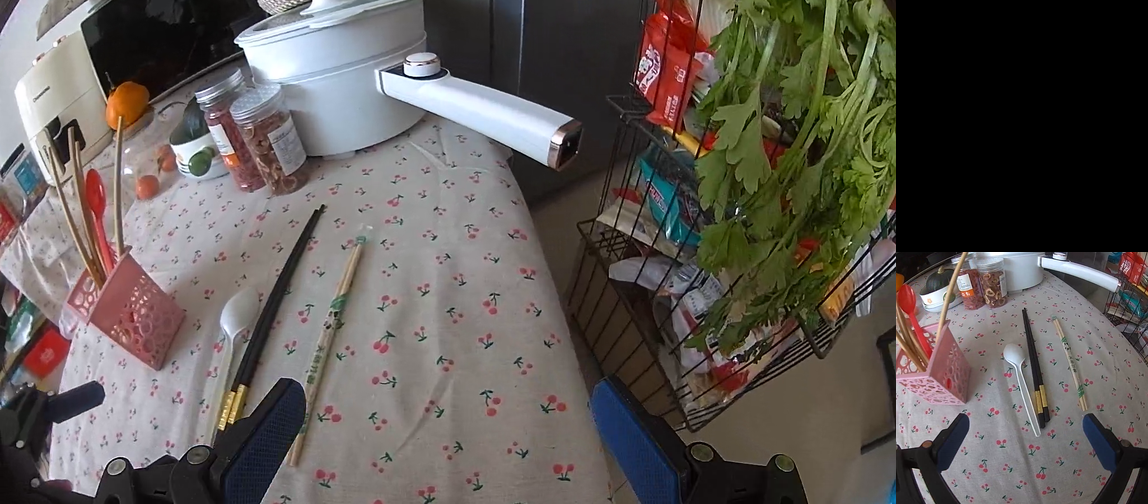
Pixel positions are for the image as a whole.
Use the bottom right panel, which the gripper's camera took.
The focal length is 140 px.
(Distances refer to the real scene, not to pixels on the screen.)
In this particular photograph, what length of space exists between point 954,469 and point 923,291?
42.8 centimetres

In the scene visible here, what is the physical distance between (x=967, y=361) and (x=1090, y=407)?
211 mm

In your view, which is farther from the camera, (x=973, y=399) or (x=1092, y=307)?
(x=1092, y=307)

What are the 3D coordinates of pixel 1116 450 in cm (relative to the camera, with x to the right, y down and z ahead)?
(5.5, 4.3, 5.6)

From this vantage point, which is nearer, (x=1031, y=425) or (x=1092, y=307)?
(x=1031, y=425)

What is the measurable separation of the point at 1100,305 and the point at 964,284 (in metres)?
0.985

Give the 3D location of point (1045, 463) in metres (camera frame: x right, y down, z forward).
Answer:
(0.029, 0.107, 0.145)

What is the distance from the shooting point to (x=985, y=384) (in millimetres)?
202

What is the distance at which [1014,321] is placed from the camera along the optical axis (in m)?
0.265

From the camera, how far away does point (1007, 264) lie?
0.229m

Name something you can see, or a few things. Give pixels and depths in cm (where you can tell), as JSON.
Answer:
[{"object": "bowl", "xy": [937, 295], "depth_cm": 24.2}, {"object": "white spoon", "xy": [1019, 379], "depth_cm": 20.2}, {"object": "red spoon", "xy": [910, 308]}, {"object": "pink perforated holder", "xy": [931, 372], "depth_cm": 10.3}]

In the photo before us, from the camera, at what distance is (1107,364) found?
0.207m

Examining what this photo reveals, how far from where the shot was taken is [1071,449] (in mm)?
151

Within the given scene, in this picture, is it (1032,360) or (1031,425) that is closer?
(1031,425)

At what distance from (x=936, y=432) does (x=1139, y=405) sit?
33.4 cm

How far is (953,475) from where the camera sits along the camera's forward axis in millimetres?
136

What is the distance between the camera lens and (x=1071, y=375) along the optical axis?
0.203 meters

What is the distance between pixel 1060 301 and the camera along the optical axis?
30.1 cm
